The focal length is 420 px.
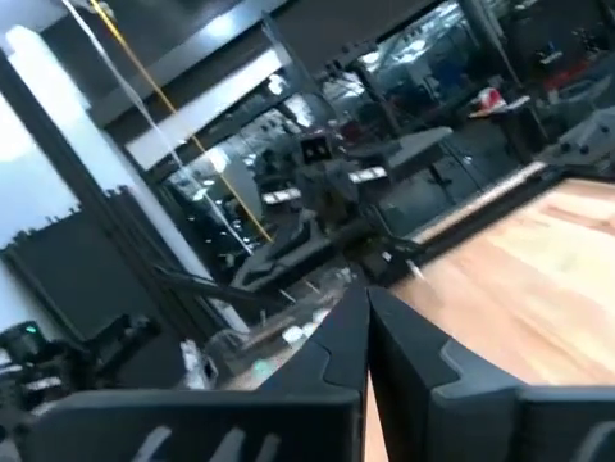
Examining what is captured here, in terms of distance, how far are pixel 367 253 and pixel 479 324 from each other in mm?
289

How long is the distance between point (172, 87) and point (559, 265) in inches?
148.56

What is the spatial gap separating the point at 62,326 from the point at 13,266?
50.9 cm

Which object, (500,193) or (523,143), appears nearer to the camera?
(500,193)

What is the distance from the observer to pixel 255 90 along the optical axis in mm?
3729

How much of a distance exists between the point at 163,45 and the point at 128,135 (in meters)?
0.84

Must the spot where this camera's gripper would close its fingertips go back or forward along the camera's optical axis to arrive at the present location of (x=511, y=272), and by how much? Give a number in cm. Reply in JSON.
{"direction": "forward", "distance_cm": 43.2}

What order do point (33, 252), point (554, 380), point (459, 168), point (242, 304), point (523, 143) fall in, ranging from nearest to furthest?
point (554, 380) < point (242, 304) < point (523, 143) < point (33, 252) < point (459, 168)

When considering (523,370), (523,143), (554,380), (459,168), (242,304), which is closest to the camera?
(554,380)

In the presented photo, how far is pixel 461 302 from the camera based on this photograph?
0.55 meters

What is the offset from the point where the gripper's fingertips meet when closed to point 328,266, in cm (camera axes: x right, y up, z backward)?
(4.4, -7.9, -104.3)

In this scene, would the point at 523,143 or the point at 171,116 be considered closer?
the point at 523,143

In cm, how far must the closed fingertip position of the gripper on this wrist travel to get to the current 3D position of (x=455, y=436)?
6.1

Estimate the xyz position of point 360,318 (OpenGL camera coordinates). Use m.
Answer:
(0.011, -0.018, -0.083)

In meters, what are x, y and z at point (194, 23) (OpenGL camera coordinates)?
(-0.934, 1.715, -3.473)

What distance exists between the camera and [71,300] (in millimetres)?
2957

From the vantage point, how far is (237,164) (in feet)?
12.73

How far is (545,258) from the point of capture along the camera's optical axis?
52.0 centimetres

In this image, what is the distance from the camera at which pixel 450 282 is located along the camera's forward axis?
0.62m

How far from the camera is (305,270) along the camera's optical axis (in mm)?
1139

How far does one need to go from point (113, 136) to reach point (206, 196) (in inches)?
37.88

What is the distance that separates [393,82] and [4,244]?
316.2 cm

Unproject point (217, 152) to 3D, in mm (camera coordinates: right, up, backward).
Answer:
(-821, 724, -3858)

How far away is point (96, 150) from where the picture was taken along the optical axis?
357.6 centimetres

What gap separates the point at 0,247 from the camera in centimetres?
288.4

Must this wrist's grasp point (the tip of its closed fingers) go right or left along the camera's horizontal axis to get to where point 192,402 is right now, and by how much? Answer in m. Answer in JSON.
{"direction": "left", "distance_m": 0.027}
